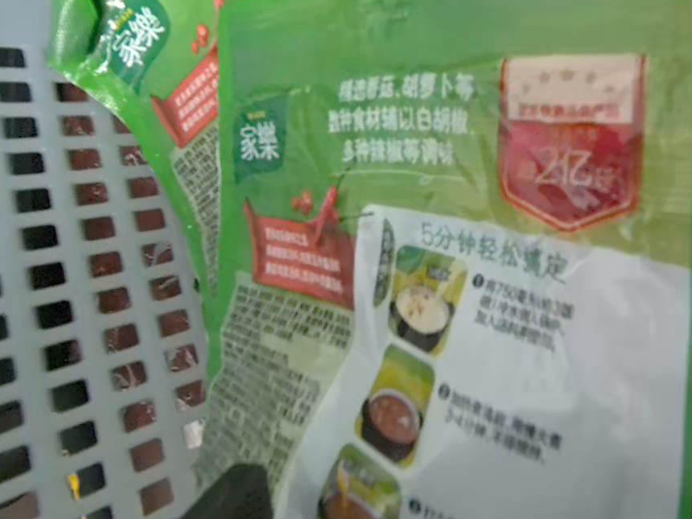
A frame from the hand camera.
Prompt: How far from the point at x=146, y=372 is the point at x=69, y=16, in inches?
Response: roughly 3.8 inches

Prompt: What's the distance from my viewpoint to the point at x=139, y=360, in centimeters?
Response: It's about 17.7 centimeters away.

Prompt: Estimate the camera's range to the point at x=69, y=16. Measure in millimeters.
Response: Estimated at 165 millimeters.

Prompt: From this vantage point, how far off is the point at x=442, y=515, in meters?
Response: 0.089 meters or so.

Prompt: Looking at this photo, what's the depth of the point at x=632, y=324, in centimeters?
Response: Maybe 7.3 centimeters.

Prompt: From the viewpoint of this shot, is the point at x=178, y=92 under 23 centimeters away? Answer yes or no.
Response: yes

